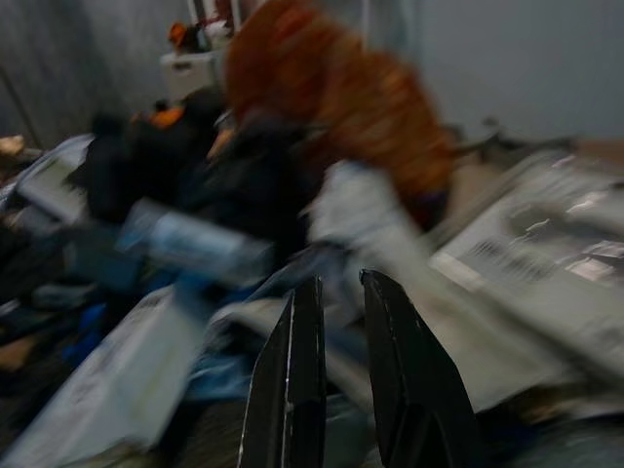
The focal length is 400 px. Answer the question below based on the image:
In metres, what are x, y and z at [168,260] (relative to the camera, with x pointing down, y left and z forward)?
(0.015, 0.064, 0.176)

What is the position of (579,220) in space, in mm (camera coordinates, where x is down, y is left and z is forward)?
(-3, -102, 151)

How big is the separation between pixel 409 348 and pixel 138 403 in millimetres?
132

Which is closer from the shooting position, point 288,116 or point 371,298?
point 371,298

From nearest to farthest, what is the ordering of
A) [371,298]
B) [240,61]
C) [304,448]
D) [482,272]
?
[304,448] < [371,298] < [482,272] < [240,61]

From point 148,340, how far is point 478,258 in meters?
0.14

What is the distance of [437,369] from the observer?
0.236 ft

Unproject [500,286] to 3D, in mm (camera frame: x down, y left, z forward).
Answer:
(19, -62, 131)

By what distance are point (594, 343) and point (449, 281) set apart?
0.141 ft

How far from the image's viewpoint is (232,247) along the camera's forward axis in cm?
16.2

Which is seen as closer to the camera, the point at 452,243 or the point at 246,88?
the point at 452,243

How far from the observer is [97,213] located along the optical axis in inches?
8.28

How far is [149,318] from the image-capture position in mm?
176

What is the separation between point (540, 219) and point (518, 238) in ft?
0.05

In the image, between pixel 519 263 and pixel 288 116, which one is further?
pixel 288 116

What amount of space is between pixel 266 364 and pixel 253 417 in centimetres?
1.1

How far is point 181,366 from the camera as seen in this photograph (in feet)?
0.58

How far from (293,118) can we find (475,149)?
0.972ft

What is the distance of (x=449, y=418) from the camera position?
63mm

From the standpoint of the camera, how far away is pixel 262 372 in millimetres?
74

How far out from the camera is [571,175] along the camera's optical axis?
0.17 m

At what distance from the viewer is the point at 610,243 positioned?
0.14 metres

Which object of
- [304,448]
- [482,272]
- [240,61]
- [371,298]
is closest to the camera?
[304,448]
